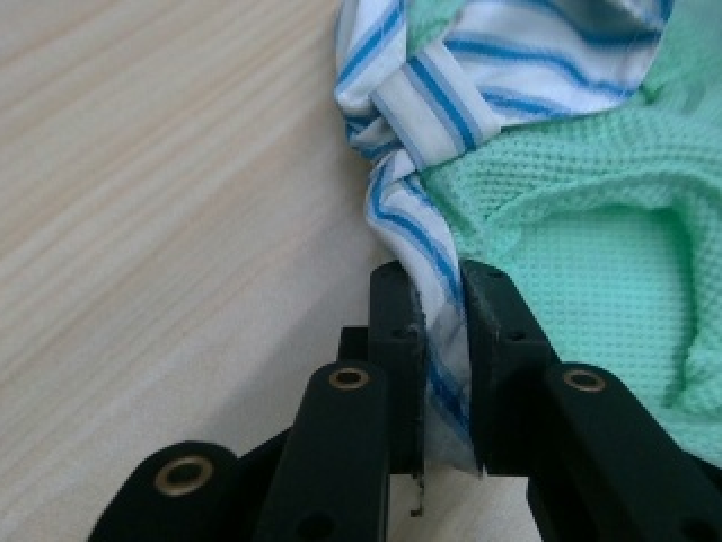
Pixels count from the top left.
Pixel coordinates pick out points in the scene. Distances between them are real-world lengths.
how far is it pixel column 407, row 504 to pixel column 477, row 310
=> 50 millimeters
Could you work out the distance between pixel column 423, row 376 and pixel column 404, row 360?
=> 6 millimeters
If you stretched a string from pixel column 62, row 486 straight to pixel column 477, row 118, how long would it be?
=> 118 millimeters
Find out if pixel column 423, row 376 is farther than 30 millimeters from the camera
=> yes
Need depth of pixel column 238, row 418 from the camera.
=> 115 millimeters
Is pixel column 404, row 360 more distant from the camera than 30 millimeters?
=> yes
Relative to the camera, is pixel column 407, row 504 farther off than pixel column 477, row 310?
=> yes
